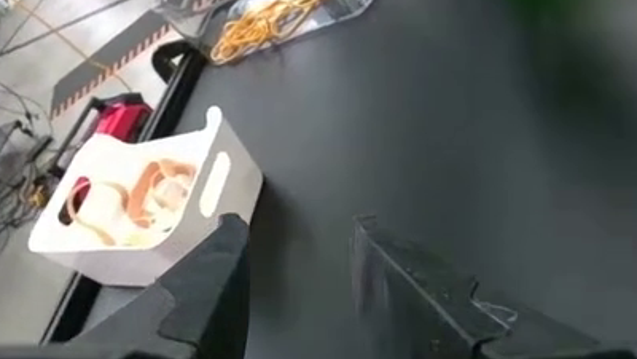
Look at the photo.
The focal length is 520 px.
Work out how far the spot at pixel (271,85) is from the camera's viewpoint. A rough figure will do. 561 mm
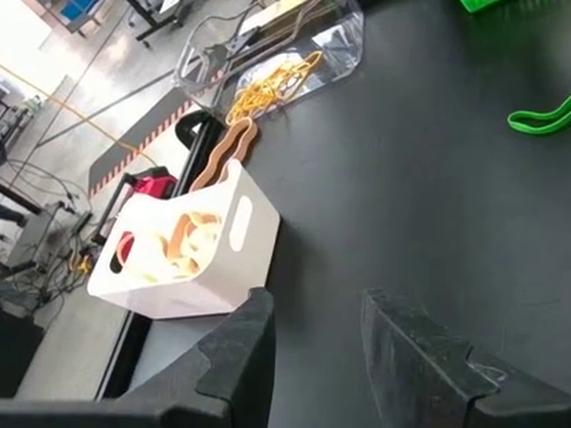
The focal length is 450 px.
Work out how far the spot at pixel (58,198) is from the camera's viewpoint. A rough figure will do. 3437 mm
